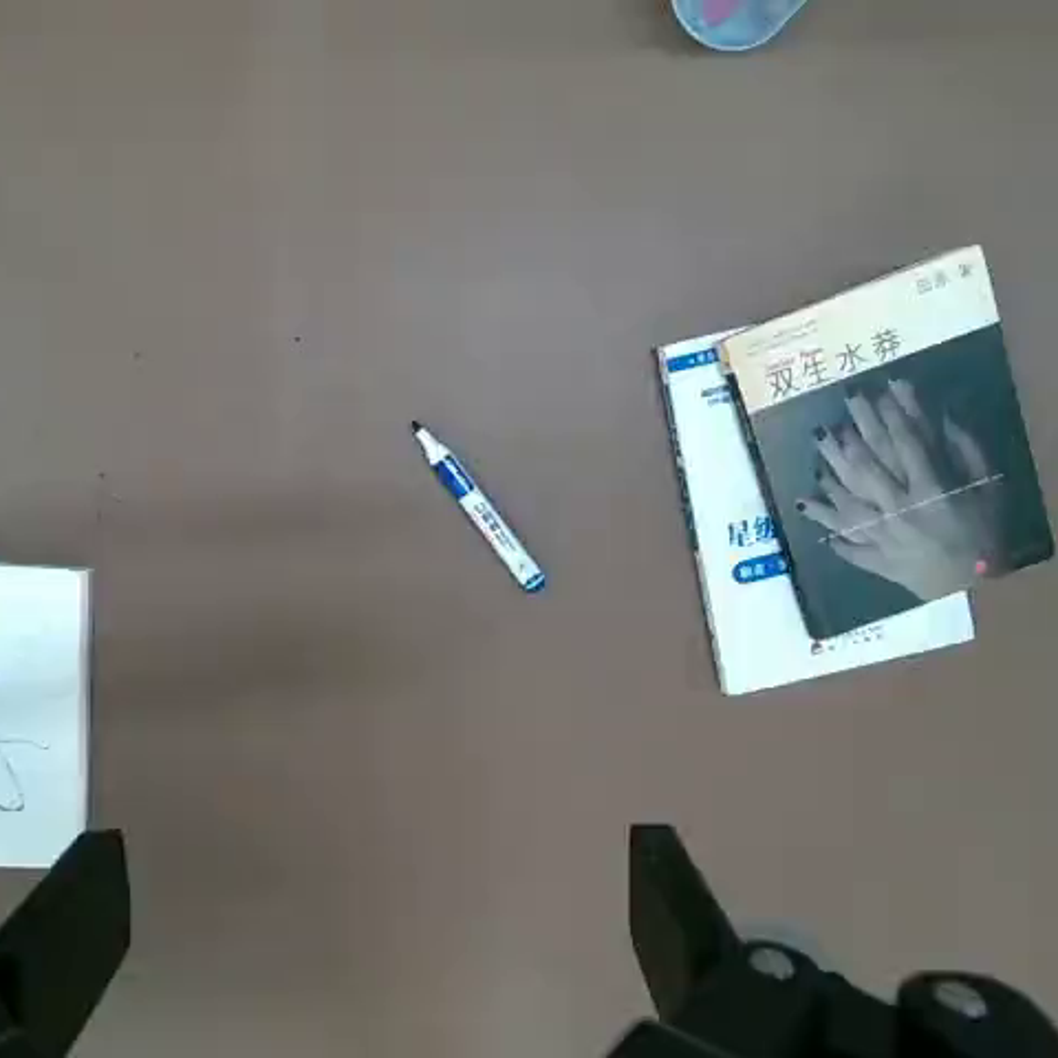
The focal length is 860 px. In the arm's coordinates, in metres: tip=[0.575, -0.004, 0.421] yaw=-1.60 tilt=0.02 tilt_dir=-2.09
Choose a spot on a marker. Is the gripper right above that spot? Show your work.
Marker: pixel (452, 472)
Where the gripper would land: (409, 536)
Error right in the picture ≈ 0.029 m
Error up in the picture ≈ 0.042 m
Picture right, in the arm's axes = (cos(yaw), sin(yaw)) = (cos(-1.60), sin(-1.60)) = (-0.029, -1.000)
Picture up, in the arm's axes = (-sin(yaw), cos(yaw)) = (1.000, -0.029)
Move = error right × picture right + error up × picture up = 0.029 × (-0.029, -1.000) + 0.042 × (1.000, -0.029) = (0.041, -0.030) m
New position = tip + move = (0.575, -0.004) + (0.041, -0.030) = (0.616, -0.034) m
Distance to move = √(0.041² + (-0.030)²) = 0.051 m
Lined up (within 0.02 m)? 0.051 ≥ 0.02, so no
